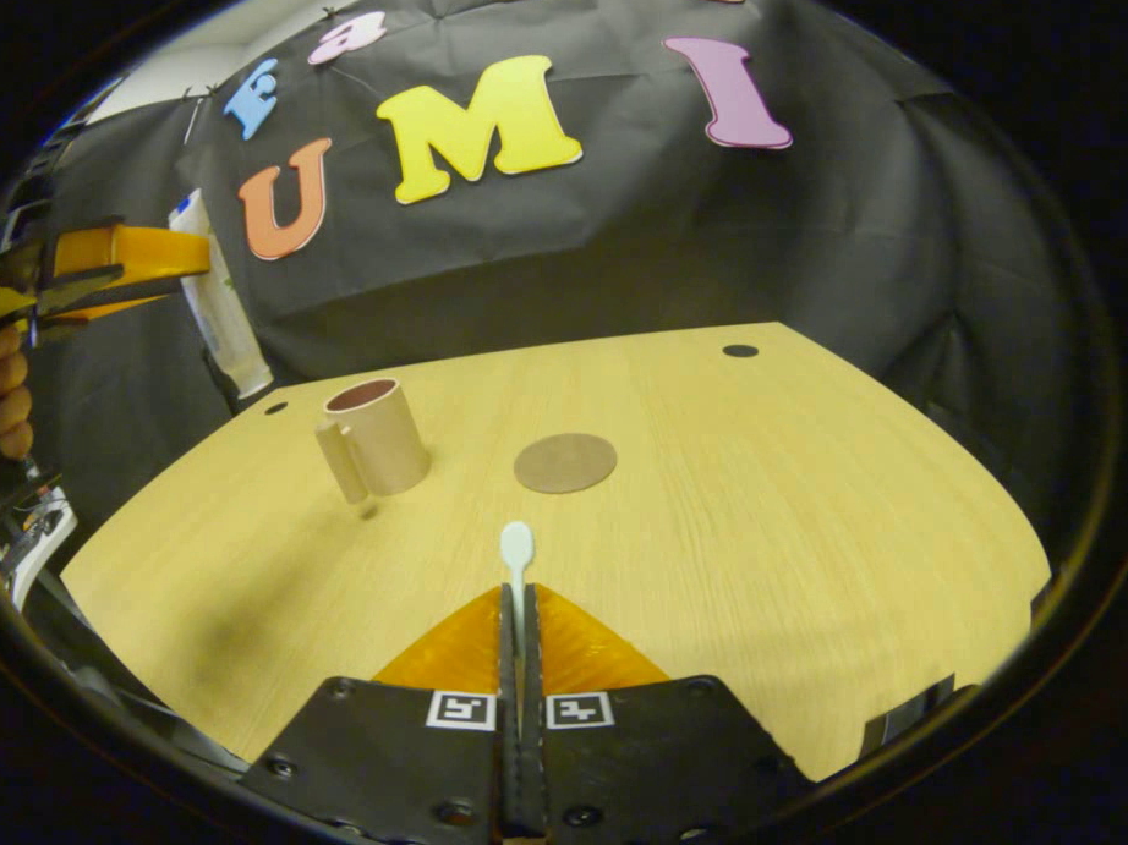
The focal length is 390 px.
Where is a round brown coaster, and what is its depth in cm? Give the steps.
Pixel: (563, 464)
Opposite edges: (514, 471), (615, 455)
Apparent size = sqrt((615 - 514)**2 + (471 - 455)**2) = 102 px
Physical size ~ 9.6 cm
Depth = focal length * physical size / apparent size = 390 * 9.6 / 102 = 36.7 cm
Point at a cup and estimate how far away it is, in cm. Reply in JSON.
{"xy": [367, 433], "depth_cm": 32.6}
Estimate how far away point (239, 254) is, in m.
0.76
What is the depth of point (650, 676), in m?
0.08
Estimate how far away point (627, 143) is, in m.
0.49
